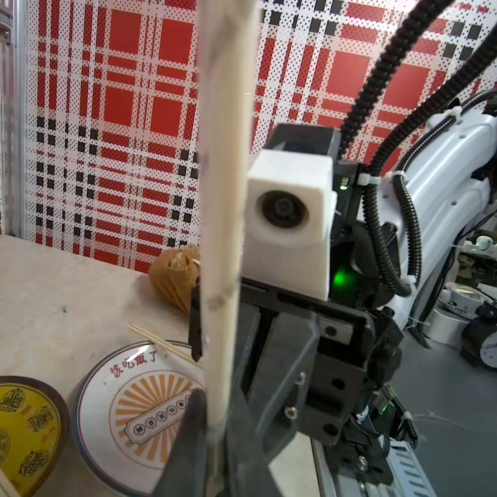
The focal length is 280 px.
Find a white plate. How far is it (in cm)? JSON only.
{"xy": [133, 396], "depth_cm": 33.4}
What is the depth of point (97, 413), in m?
0.30
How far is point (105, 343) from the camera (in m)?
0.41
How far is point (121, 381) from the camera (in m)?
0.34
